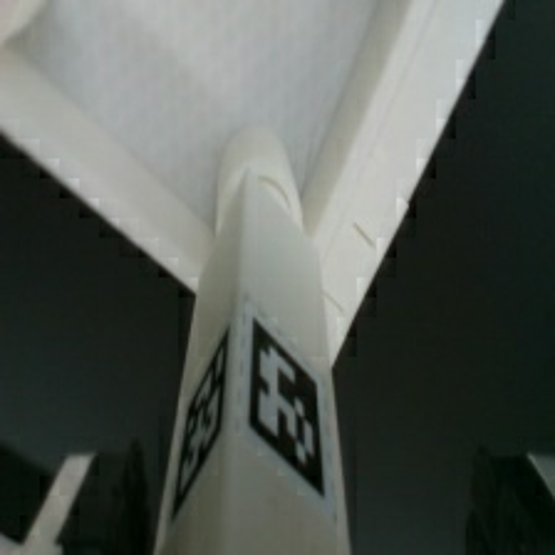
please estimate depth for the spot at pixel <439, 286>
Report lengths in cm.
20.1 cm

What's the range from the camera to the spot at pixel <45, 125> (cm)?
13.0 cm

the camera and the spot at pixel <184, 315> less than 40 cm apart? (yes/no)
yes

need distance the spot at pixel <184, 315> to the spot at pixel <345, 467>
Report lengths in cm.
10.6 cm

Could you estimate how far the spot at pixel <504, 375> is from the camera (cm)?
22.4 cm

Judging by depth only, is the spot at pixel <345, 467> nearer to the viewer than the spot at pixel <154, 152>? (yes/no)
no

Estimate depth: the spot at pixel <353, 139>. Report lengths in cm.
14.5 cm

